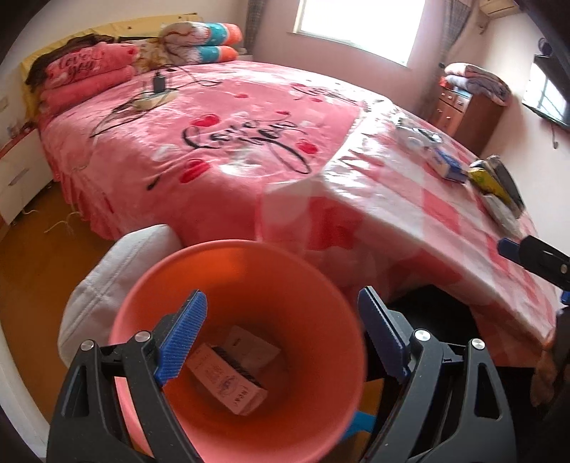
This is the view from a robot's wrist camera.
Prompt: Out of the cardboard boxes at pixel (228, 374) and the spot at pixel (315, 411), which one is the farther away?
Response: The cardboard boxes at pixel (228, 374)

Prompt: Say how far the cardboard boxes at pixel (228, 374) is from the orange bin at pixel (267, 285).
Response: 14.7 centimetres

Prompt: How far apart, point to point, are the spot at pixel (176, 217) and the spot at pixel (461, 275)?
Response: 36.7 centimetres

